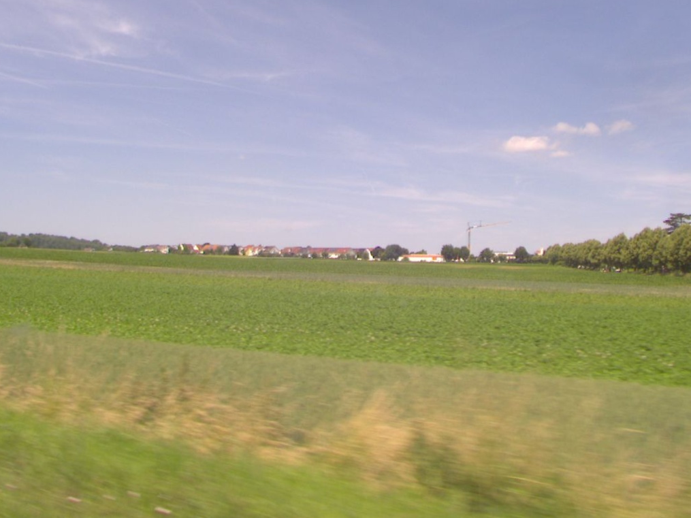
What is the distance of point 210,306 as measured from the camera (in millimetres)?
37006

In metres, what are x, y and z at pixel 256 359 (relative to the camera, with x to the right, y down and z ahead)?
(-2.26, 2.44, 17.17)

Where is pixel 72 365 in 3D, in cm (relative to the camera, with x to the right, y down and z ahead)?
(-592, 222, 1469)

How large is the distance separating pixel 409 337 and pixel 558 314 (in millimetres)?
14360

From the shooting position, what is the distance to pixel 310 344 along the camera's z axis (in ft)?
72.4

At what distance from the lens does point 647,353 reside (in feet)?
72.9

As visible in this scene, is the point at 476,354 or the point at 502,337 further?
the point at 502,337

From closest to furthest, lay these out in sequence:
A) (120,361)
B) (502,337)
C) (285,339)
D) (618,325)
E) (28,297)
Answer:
(120,361) → (285,339) → (502,337) → (618,325) → (28,297)

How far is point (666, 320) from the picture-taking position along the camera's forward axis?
116 ft

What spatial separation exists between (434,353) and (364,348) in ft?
7.16

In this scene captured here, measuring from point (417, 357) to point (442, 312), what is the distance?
61.1 ft

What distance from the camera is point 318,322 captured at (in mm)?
29270

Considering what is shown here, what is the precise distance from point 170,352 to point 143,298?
85.2 ft

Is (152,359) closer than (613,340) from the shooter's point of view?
Yes

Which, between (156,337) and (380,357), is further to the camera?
(156,337)

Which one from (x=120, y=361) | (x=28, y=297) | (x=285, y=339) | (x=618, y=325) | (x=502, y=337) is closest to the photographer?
(x=120, y=361)

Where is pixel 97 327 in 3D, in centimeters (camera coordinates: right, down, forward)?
(-957, 251, 2602)

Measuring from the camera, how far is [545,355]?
68.2 ft

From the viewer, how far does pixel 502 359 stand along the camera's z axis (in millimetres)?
19392

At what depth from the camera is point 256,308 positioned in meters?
37.0

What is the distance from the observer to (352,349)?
21.6 meters

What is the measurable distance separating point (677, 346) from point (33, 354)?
69.9ft

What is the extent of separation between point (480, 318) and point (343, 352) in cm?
1518
